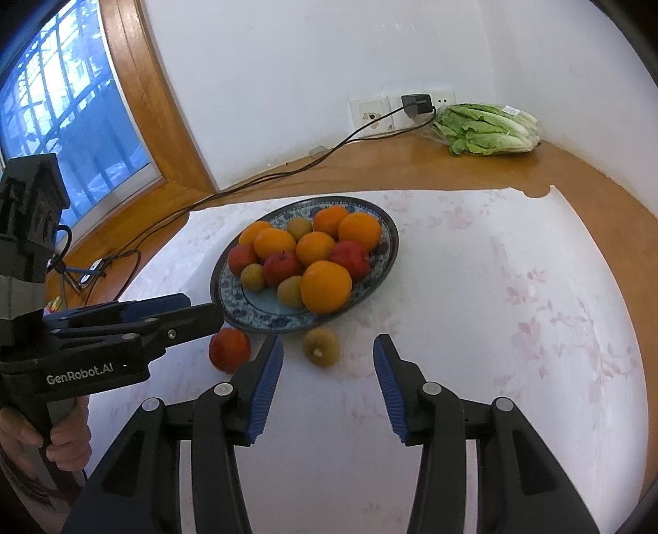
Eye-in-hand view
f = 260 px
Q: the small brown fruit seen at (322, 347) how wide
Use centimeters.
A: 2.2 cm
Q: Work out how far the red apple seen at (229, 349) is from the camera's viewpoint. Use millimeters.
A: 155 mm
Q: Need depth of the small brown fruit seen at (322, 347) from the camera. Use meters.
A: 0.148 m
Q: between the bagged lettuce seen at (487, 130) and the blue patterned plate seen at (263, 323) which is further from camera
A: the bagged lettuce
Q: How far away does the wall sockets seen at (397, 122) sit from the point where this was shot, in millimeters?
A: 479 mm
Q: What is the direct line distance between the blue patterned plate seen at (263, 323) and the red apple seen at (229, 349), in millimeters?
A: 36 mm
